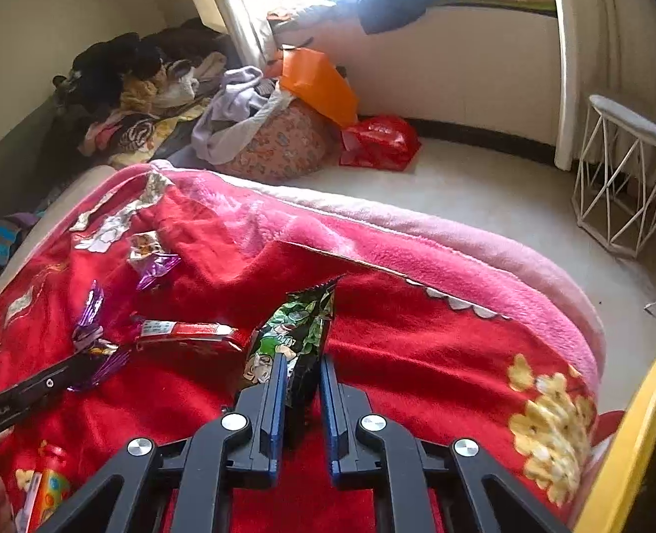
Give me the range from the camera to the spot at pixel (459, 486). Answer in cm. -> About 5.3 centimeters.
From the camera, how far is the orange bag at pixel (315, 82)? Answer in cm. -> About 111.5 centimeters.
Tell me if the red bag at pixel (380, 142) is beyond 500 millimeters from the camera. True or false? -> true
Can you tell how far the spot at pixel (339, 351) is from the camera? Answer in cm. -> Its depth is about 13.9 centimeters.
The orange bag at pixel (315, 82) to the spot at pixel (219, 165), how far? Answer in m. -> roughly 0.564 meters
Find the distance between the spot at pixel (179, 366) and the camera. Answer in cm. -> About 14.8 centimeters.
